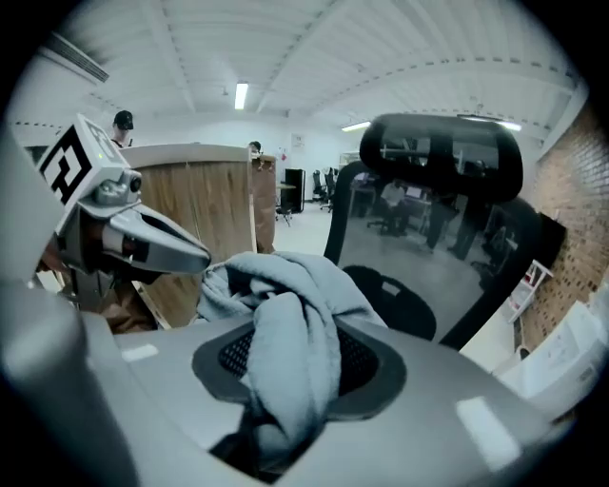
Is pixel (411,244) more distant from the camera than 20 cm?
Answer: Yes
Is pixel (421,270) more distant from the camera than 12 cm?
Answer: Yes
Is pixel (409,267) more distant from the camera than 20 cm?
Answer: Yes
